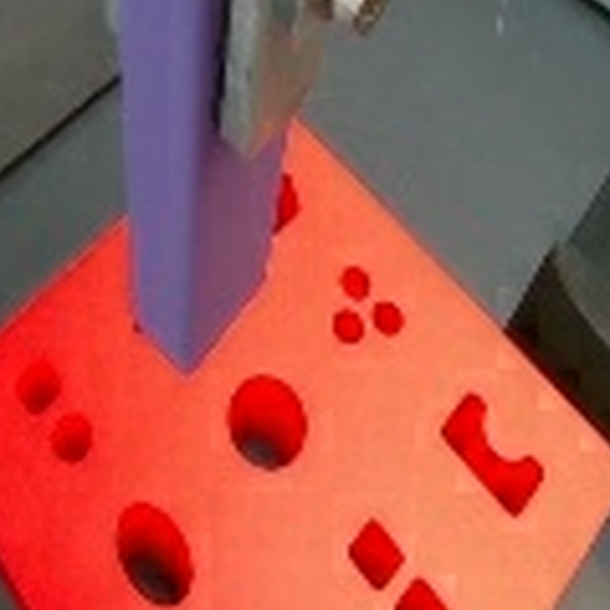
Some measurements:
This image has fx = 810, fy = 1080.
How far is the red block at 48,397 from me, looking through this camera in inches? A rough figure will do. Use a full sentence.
The estimated depth of the red block at 48,397 from the camera is 15 inches.
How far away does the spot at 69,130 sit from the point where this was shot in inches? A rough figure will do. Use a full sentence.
The camera sees the spot at 69,130 at a depth of 19 inches.
